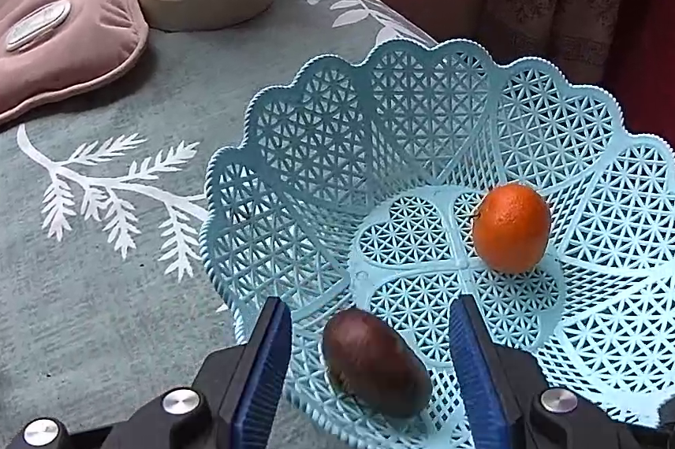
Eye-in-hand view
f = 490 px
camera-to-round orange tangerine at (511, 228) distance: 19.5 cm
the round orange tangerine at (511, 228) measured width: 3.5 cm
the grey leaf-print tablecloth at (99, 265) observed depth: 20.3 cm
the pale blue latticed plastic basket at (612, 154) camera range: 23.5 cm
